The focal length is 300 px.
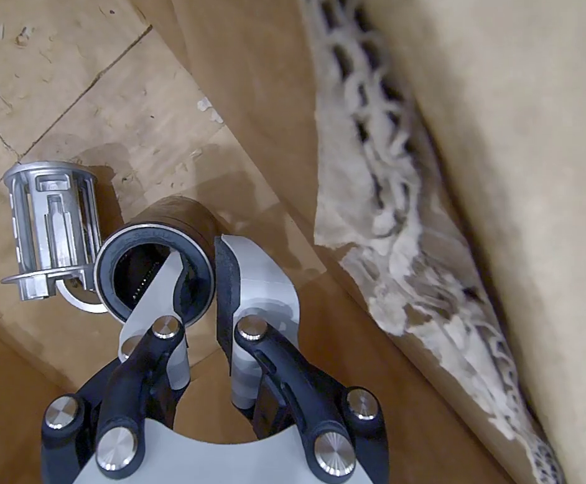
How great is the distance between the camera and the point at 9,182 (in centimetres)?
12.2

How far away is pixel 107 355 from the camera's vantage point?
19.7cm

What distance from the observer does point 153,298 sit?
86 mm

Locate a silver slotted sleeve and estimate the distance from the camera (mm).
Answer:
[50, 230], 126 mm

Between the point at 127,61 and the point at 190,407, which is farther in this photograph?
the point at 190,407

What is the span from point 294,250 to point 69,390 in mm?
204

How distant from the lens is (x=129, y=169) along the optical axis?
165 millimetres

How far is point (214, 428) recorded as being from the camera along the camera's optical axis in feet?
0.54

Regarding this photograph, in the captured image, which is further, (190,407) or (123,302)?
(190,407)

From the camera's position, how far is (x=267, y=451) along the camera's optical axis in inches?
2.59

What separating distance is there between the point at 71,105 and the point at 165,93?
5.4 cm

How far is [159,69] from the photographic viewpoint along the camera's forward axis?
0.15 m

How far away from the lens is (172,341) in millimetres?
73

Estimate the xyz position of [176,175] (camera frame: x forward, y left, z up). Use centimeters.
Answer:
(17.2, 7.1, 4.0)

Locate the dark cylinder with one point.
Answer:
(176,215)

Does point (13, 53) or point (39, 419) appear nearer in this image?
point (13, 53)

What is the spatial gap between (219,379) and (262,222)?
110 mm

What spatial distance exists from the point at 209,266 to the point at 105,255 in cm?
5.1

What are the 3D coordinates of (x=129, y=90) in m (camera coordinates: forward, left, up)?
(0.153, 0.091, 0.085)
